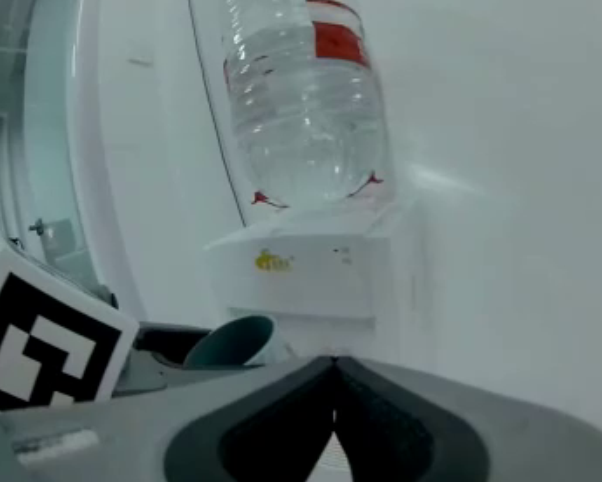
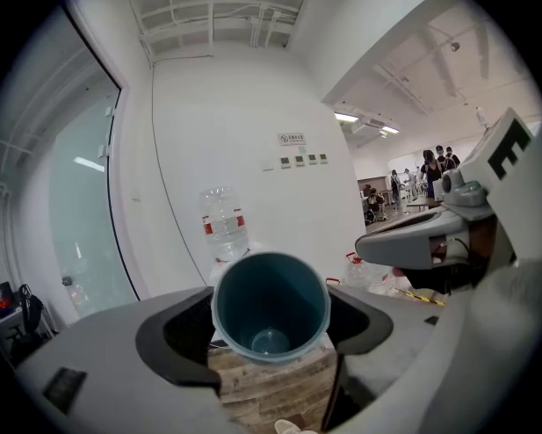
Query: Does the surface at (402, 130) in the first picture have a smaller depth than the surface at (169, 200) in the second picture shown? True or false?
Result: true
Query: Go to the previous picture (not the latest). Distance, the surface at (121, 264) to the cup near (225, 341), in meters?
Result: roughly 0.693 m
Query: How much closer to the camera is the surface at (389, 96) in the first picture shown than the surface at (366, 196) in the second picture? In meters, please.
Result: 3.994 m
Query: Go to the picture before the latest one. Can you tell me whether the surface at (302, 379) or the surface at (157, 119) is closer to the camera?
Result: the surface at (302, 379)
